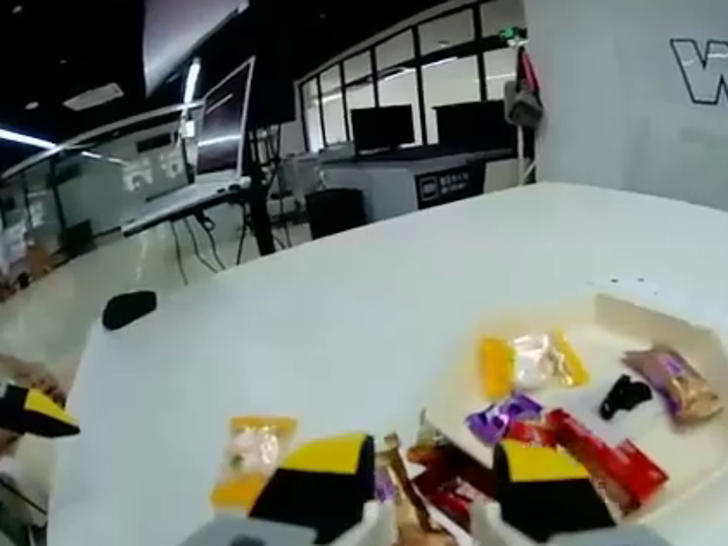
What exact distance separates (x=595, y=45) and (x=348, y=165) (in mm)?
1950

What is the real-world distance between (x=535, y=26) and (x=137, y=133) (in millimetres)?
6299

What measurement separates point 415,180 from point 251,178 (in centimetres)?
152.8

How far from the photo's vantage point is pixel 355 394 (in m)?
0.257

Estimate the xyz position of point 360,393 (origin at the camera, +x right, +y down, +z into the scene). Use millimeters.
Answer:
(-4, 89, 259)

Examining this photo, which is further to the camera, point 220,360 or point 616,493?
point 220,360

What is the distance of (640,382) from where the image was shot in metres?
0.173

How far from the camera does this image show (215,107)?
755 millimetres

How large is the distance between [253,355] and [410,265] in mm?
246

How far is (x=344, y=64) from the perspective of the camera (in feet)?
16.188

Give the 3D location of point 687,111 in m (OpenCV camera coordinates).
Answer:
(1.901, -1.023, 1.378)

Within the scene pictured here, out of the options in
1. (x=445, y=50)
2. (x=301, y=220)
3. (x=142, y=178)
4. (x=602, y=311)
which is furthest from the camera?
(x=142, y=178)

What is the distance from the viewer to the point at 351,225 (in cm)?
260.9

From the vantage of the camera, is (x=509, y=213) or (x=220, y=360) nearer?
(x=220, y=360)

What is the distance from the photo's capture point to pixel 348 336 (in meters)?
0.339

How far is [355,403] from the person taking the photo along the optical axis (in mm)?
249

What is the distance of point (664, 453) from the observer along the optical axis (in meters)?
0.133

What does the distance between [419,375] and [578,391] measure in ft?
0.388

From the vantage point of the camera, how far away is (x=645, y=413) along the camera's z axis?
0.531 feet

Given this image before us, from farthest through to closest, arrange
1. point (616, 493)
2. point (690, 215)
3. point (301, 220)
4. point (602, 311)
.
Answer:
1. point (301, 220)
2. point (690, 215)
3. point (602, 311)
4. point (616, 493)

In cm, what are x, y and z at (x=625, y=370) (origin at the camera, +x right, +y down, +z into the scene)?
(18.4, 7.2, 20.4)

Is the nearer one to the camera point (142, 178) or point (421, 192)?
point (421, 192)

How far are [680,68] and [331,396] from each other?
258.4 cm
